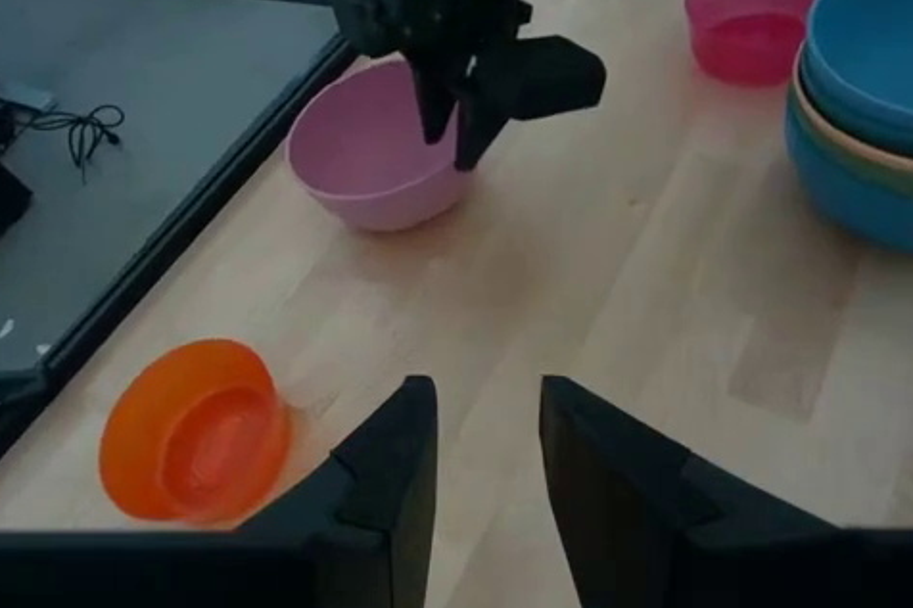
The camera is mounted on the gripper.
what sideways move puts the gripper in line with the pink bowl @ (376, 148)?
A) 60 millimeters right B) 60 millimeters left
Answer: B
How far is it, along the gripper's heading, from the fingertips to the pink bowl @ (376, 148)?
A) 224 millimeters B) 782 millimeters C) 419 millimeters D) 1461 millimeters
Answer: C
